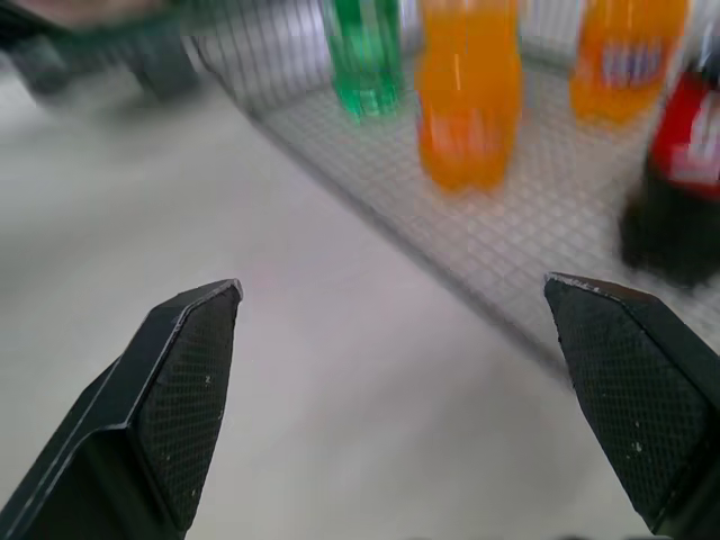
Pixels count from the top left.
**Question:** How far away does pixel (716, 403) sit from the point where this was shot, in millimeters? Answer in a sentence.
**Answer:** From where the picture was taken, pixel (716, 403) is about 56 mm away.

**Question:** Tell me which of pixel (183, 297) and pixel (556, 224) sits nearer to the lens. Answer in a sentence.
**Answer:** Of pixel (183, 297) and pixel (556, 224), nearest the camera position is pixel (183, 297).

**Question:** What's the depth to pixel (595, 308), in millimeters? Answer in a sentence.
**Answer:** Measured from the camera, pixel (595, 308) is 81 mm away.

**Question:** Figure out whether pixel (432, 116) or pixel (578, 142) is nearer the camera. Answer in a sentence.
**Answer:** Of pixel (578, 142) and pixel (432, 116), the one in front from the camera's view is pixel (432, 116).

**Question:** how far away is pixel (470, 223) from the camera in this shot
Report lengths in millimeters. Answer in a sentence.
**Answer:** In this image, the depth of pixel (470, 223) is roughly 282 mm.

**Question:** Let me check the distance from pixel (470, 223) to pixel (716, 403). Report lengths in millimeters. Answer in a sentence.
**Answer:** The distance separating pixel (470, 223) and pixel (716, 403) is roughly 233 mm.

